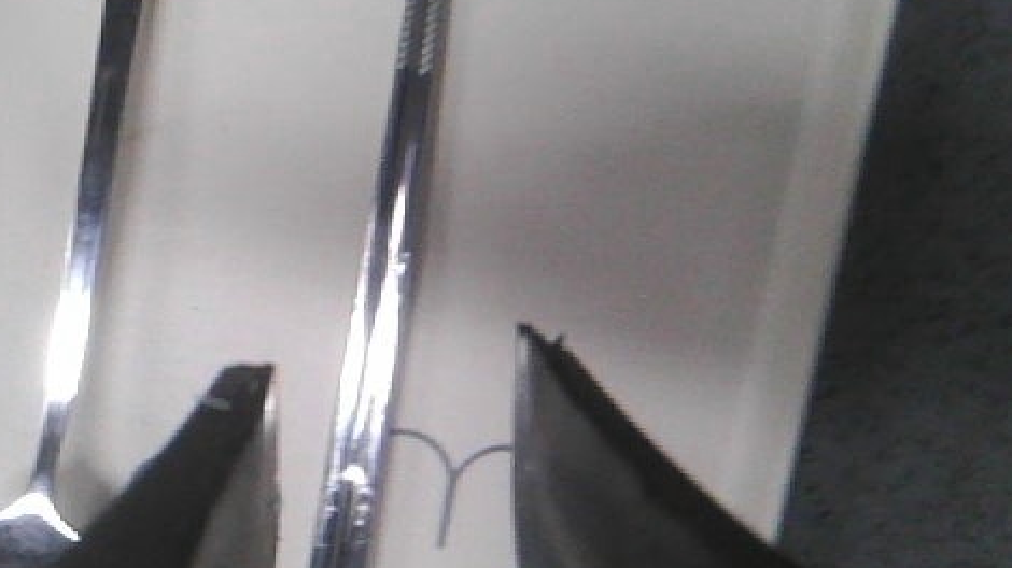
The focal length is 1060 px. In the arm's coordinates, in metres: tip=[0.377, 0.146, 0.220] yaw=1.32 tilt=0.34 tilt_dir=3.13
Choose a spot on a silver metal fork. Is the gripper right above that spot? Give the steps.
Silver metal fork: pixel (26, 534)
Spot straight below the gripper: (443, 291)
Error right in the picture ≈ -0.082 m
Error up in the picture ≈ -0.046 m
Picture right, in the arm's axes = (cos(yaw), sin(yaw)) = (cos(1.32), sin(1.32)) = (0.248, 0.969)
Picture up, in the arm's axes = (-sin(yaw), cos(yaw)) = (-0.969, 0.248)
Move = error right × picture right + error up × picture up = -0.082 × (0.248, 0.969) + (-0.046) × (-0.969, 0.248) = (0.024, -0.091) m
Target = tip + move = (0.377, 0.146) + (0.024, -0.091) = (0.401, 0.055) m
Length of the move = √(0.024² + (-0.091)²) = 0.094 m
Lined up (within 0.02 m)? 0.094 ≥ 0.02, so no
